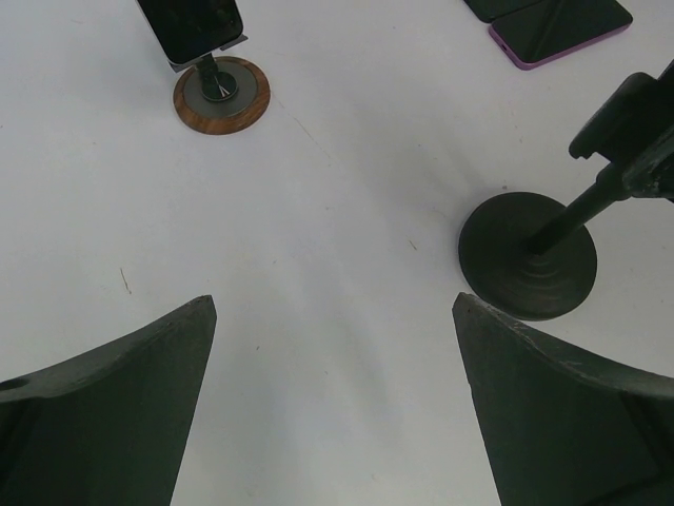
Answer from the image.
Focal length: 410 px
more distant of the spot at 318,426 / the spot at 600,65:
The spot at 600,65
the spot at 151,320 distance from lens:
12.5 inches
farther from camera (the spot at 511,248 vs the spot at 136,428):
The spot at 511,248
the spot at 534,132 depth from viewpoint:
15.5 inches
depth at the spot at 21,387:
3.0 inches
